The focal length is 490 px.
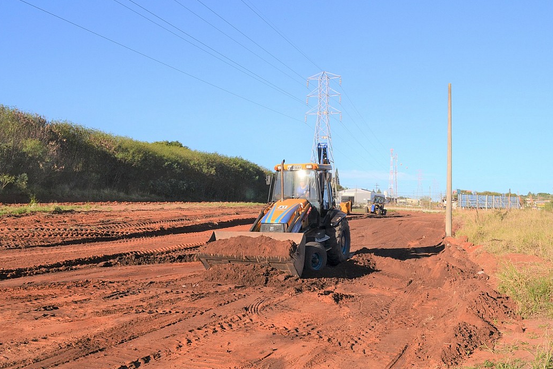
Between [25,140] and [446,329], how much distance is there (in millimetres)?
25358

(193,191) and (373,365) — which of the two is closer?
(373,365)

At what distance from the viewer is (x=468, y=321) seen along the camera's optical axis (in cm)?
649

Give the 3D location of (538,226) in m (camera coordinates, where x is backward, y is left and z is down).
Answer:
(-16.20, -8.67, 1.39)

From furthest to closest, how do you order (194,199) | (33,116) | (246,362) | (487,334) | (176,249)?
1. (194,199)
2. (33,116)
3. (176,249)
4. (487,334)
5. (246,362)

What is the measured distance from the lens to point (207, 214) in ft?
76.6

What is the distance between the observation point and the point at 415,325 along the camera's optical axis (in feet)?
22.3

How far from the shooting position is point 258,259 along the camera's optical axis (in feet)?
31.2

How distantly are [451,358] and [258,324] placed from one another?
255 cm

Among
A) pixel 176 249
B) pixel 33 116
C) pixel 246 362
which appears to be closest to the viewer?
pixel 246 362

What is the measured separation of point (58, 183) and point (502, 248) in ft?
77.0

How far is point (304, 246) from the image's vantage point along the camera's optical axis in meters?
9.75

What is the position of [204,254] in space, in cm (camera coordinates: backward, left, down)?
(-997, 145, 142)

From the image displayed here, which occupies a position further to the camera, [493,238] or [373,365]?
[493,238]

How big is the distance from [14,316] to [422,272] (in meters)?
8.58

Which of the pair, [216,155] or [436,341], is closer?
[436,341]

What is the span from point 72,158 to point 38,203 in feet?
28.1

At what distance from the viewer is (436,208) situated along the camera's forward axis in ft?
210

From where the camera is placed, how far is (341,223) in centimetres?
1178

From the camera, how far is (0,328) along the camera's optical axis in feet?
19.6

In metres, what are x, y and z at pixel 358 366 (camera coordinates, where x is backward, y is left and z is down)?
(-5.15, -0.86, 1.91)

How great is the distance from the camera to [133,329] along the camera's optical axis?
6.09 metres

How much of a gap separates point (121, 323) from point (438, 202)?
213ft
